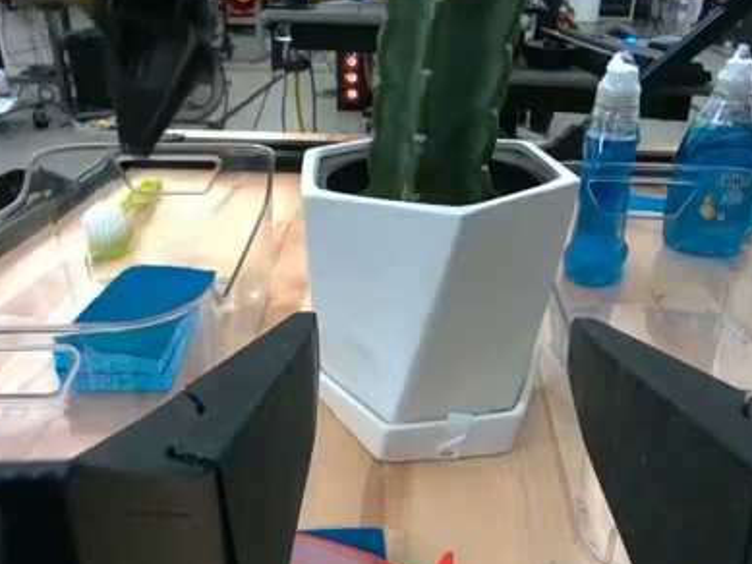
If the camera pans right, does the blue sponge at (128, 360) leave the frame later or earlier than whatever is at the centre right now?

Earlier

If the gripper must move toward the blue sponge, should it shift right or left in the camera image?

Left

